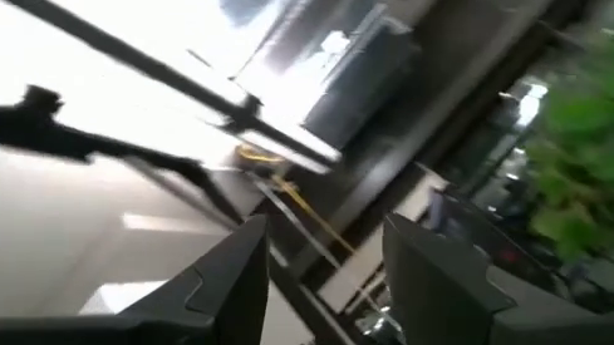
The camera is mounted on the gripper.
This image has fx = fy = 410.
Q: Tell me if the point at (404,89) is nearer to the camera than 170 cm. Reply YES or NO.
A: NO
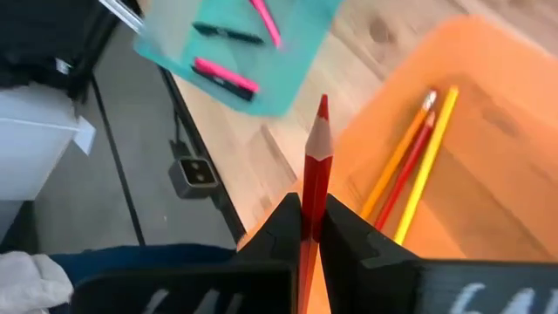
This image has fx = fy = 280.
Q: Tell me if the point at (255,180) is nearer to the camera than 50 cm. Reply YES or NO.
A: YES
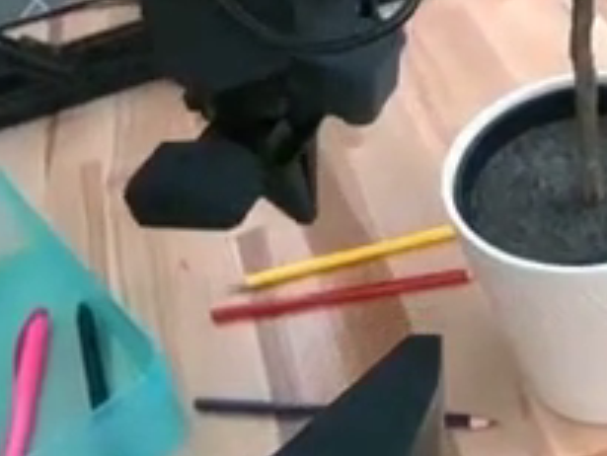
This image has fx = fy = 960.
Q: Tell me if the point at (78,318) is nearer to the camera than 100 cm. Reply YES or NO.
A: YES
